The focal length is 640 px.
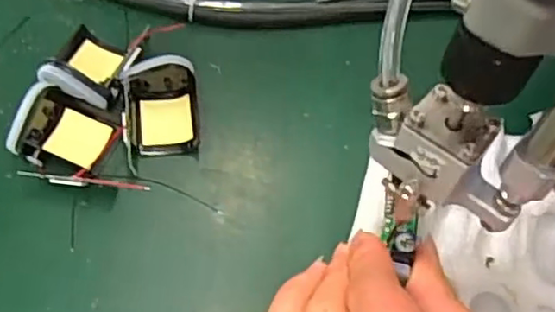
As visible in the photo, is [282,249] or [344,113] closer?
[282,249]

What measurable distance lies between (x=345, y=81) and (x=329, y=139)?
0.037 metres

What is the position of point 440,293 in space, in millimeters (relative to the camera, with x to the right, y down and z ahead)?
(62, 52, 245)

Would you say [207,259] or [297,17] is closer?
[207,259]

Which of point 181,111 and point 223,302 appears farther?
point 181,111

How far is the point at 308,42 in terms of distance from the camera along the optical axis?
348 millimetres

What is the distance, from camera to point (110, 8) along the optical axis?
0.343 metres

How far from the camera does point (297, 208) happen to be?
296 millimetres

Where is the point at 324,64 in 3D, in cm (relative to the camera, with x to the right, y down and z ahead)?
(2.5, -4.8, 34.3)

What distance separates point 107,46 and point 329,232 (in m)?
0.149

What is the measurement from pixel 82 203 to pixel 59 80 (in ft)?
0.193

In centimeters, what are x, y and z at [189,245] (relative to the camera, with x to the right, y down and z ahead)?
(-3.9, 4.0, 28.3)

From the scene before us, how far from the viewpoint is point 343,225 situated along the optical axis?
0.293 metres

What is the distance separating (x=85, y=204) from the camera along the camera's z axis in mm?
288

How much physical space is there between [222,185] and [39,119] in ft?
0.299

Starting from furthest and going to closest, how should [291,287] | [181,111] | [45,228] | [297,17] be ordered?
[297,17] > [181,111] > [45,228] > [291,287]

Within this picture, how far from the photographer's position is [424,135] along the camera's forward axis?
0.195m

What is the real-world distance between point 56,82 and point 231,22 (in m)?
0.098

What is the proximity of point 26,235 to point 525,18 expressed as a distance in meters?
0.223

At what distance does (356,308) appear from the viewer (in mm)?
215

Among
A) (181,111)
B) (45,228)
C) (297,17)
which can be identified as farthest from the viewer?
(297,17)

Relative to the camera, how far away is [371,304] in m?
0.211

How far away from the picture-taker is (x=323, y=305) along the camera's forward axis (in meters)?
0.228
